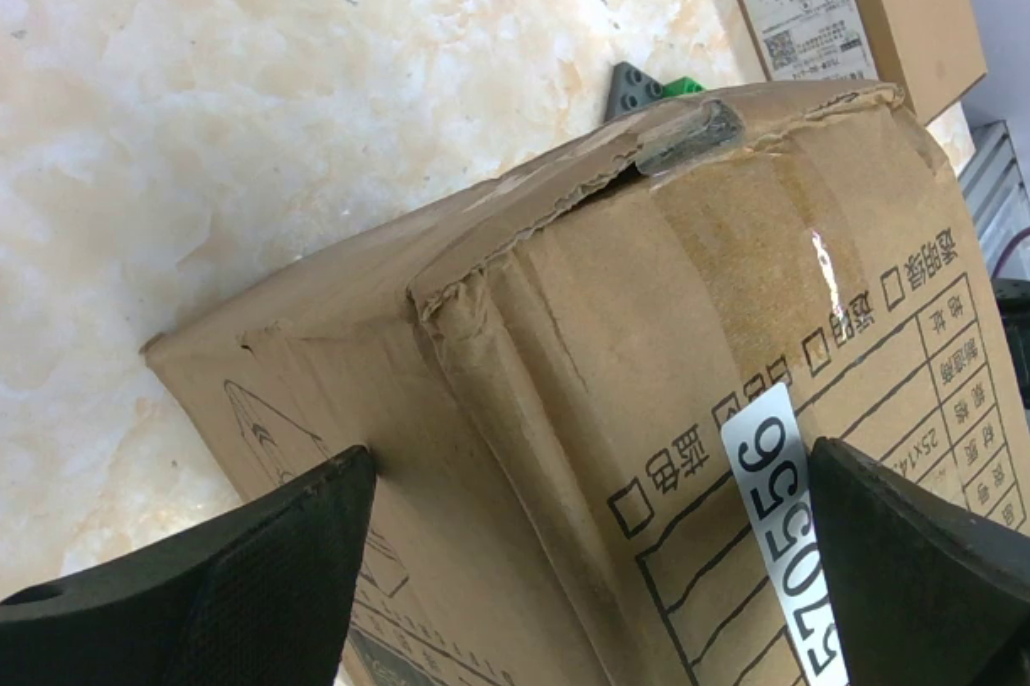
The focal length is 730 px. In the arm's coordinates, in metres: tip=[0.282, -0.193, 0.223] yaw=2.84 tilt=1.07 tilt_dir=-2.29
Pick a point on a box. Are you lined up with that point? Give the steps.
Box: pixel (852, 19)
Spot straight below the gripper: (593, 458)
Gap right in the image ≈ 0.302 m
Gap up in the image ≈ 0.254 m
Image right, in the arm's axes = (cos(yaw), sin(yaw)) = (cos(2.84), sin(2.84)) = (-0.955, 0.297)
Image up, in the arm's axes = (-sin(yaw), cos(yaw)) = (-0.297, -0.955)
Move = gap right · image right + gap up · image up = 0.302 · (-0.955, 0.297) + 0.254 · (-0.297, -0.955) = (-0.364, -0.153) m
Goal = tip + move = (0.282, -0.193) + (-0.364, -0.153) = (-0.082, -0.346) m
Length of the move = √((-0.364)² + (-0.153)²) = 0.395 m
Lined up (within 0.02 m)? 0.395 ≥ 0.02, so no
